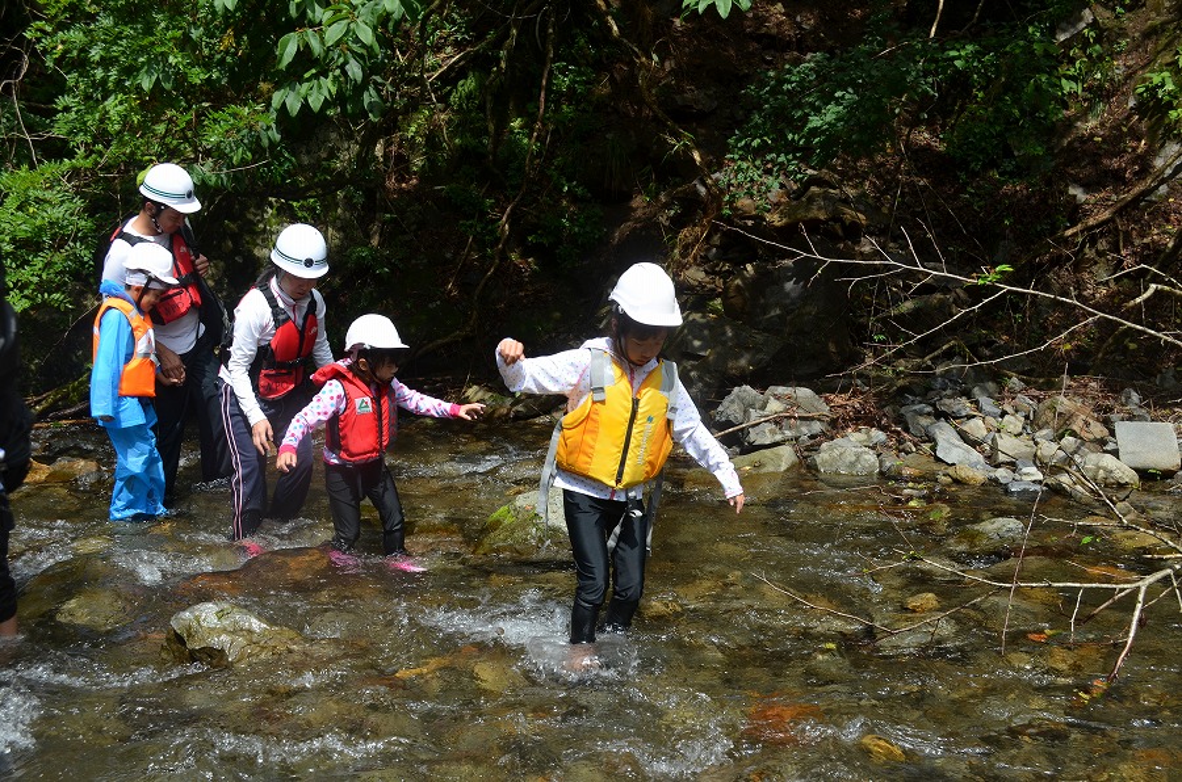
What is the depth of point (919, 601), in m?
5.434
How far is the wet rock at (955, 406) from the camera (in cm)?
906.2
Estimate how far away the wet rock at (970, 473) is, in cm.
783.6
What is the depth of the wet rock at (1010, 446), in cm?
820.3
